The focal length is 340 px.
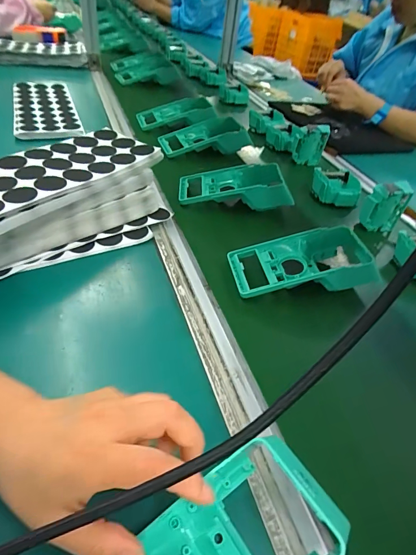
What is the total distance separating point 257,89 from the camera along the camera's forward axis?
113.3cm

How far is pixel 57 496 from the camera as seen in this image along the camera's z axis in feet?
0.621

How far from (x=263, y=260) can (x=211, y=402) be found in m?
0.208

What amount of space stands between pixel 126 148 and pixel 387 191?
0.398m

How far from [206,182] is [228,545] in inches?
19.73

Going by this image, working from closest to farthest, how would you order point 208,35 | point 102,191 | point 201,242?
point 102,191 < point 201,242 < point 208,35

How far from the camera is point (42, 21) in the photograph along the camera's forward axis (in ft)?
4.302

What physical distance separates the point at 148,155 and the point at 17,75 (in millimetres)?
797

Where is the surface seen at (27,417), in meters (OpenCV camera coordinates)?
(-0.116, 0.090, 0.218)

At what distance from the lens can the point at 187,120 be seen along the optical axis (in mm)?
761

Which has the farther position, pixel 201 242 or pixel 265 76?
pixel 265 76

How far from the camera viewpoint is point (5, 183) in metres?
0.388

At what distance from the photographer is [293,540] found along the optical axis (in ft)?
0.799

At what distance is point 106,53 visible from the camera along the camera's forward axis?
1.235 metres

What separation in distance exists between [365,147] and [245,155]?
32.7cm

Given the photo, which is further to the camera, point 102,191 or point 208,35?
point 208,35

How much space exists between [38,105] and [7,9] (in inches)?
31.09

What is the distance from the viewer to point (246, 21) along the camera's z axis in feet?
5.814

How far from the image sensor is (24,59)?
971 millimetres

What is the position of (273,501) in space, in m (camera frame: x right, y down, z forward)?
(0.050, 0.172, 0.260)

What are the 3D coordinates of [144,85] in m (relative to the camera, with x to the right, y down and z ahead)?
(-0.190, -0.578, 1.025)

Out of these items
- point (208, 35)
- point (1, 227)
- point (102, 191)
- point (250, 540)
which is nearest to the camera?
point (250, 540)

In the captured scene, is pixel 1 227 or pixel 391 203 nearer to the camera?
pixel 1 227
